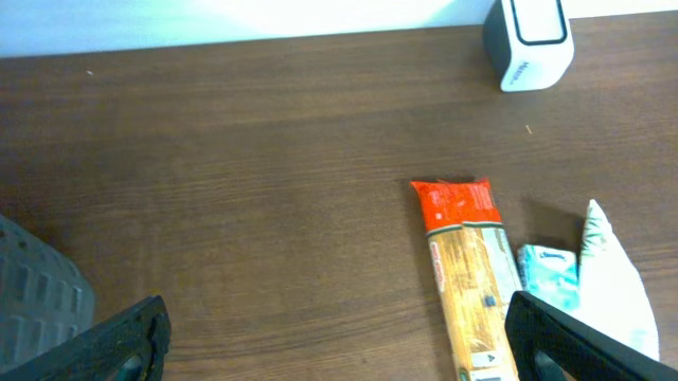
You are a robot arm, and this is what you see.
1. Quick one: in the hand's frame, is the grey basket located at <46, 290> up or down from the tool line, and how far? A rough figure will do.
Shift 10 cm down.
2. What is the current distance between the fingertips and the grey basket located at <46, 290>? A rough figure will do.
Close to 27 cm.
